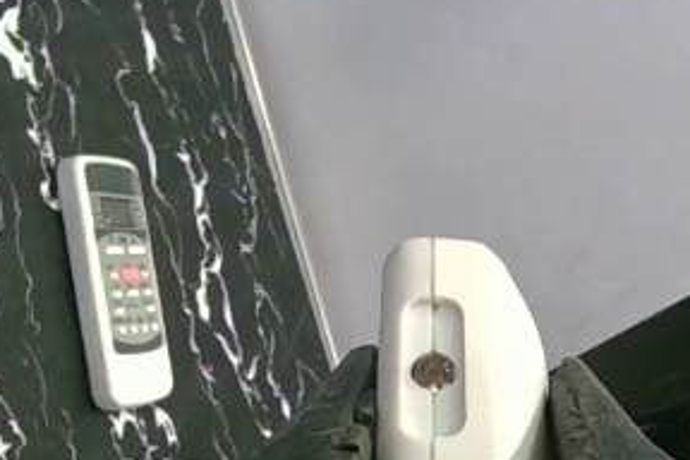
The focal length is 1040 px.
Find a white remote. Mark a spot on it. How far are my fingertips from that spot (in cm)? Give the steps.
Where the fingertips would meet: pixel (468, 368), depth ≈ 14.9 cm
White remote: pixel (97, 180), depth ≈ 54.6 cm
Forward = object depth - fingertip depth = 54.6 - 14.9 = 39.7 cm
Right of the fingertips ≈ -20.2 cm
Down from the fingertips ≈ -5.1 cm
Distance = √(forward² + right² + down²) = √(39.7² + (-20.2)² + (-5.1)²) = 44.8 cm
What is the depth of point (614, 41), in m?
0.76
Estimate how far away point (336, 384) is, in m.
0.12
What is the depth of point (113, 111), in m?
0.60
